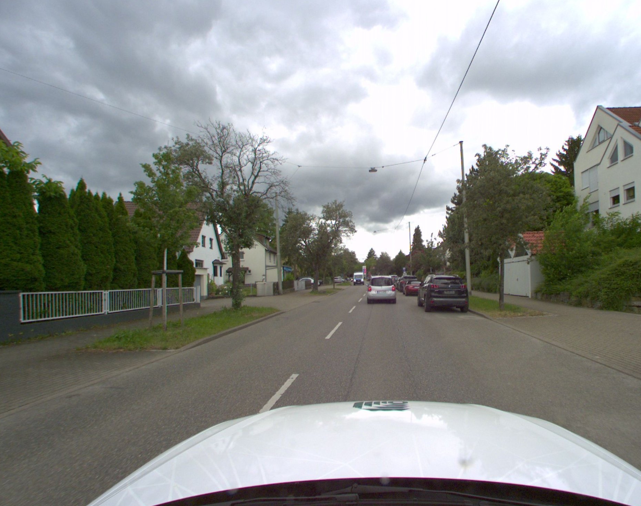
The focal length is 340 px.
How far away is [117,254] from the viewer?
13348 millimetres

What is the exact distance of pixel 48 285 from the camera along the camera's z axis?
10763 mm

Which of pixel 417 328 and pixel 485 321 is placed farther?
pixel 485 321

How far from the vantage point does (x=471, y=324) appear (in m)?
9.94

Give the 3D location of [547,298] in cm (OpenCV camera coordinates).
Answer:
(1141, 222, 1506)

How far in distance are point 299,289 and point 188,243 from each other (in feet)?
95.9

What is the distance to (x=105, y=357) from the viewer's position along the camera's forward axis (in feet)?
25.8

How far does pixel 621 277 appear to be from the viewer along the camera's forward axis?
1095cm

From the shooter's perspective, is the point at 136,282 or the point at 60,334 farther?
the point at 136,282

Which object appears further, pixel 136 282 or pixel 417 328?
pixel 136 282

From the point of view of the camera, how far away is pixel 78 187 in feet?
40.9

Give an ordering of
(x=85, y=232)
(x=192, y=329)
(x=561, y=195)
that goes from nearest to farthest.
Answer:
(x=192, y=329) < (x=85, y=232) < (x=561, y=195)

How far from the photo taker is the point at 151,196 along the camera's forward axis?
1023 cm

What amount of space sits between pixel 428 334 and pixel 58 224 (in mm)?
11024

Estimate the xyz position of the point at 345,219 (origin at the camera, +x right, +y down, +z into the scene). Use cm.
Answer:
(279, -325, 3383)

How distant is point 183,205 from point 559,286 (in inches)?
617

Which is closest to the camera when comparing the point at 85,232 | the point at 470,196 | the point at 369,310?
the point at 85,232

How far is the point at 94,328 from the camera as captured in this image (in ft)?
38.6

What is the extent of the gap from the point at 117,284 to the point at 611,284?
18212 millimetres

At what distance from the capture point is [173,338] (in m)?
9.34

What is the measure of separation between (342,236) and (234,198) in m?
16.3

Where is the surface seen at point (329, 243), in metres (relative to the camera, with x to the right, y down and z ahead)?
(1.10, -0.81, 31.70)

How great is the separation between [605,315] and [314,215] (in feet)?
83.1
